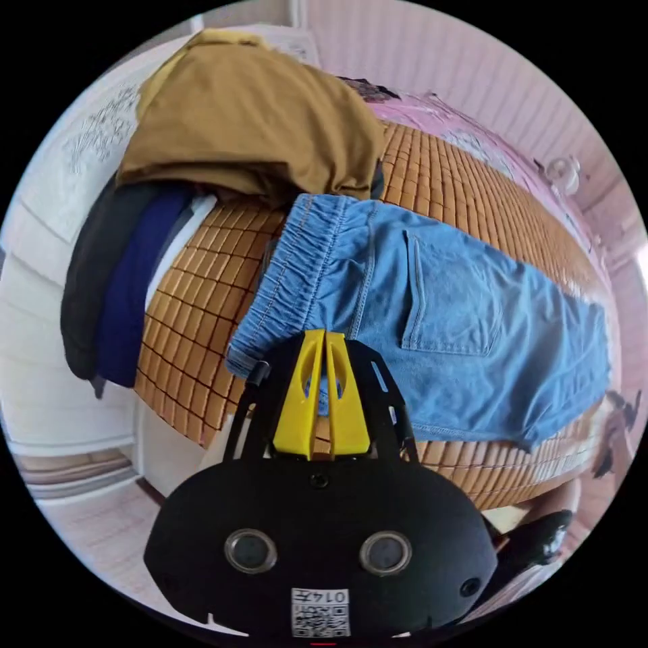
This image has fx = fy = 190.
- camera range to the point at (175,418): 18.8 cm
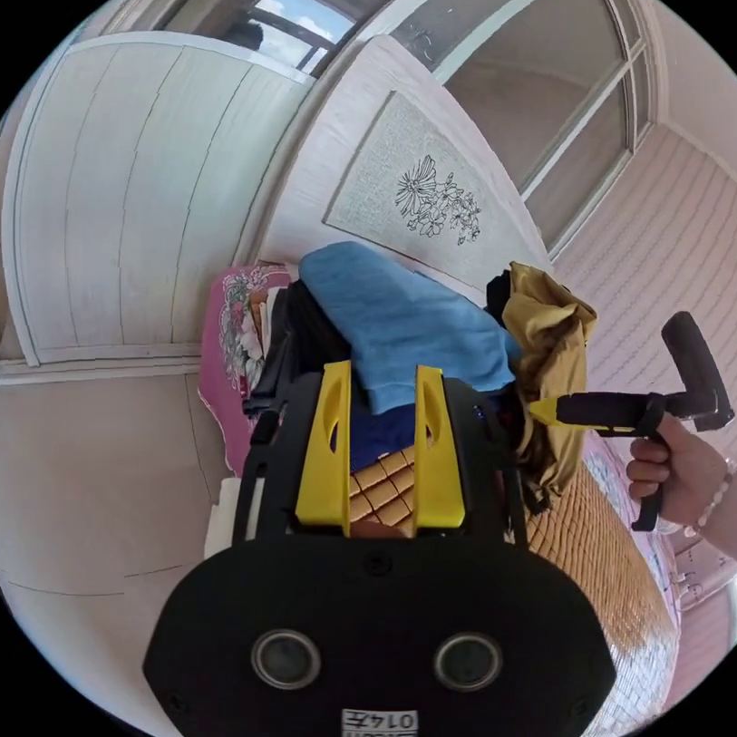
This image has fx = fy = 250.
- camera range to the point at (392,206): 56.2 cm
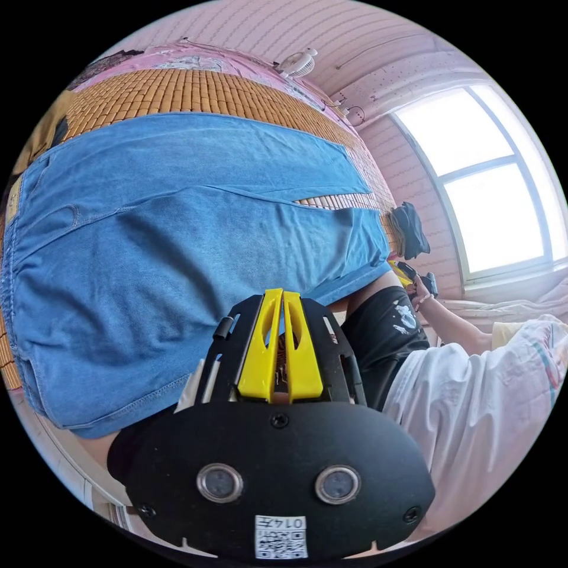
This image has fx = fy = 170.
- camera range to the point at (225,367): 6.7 cm
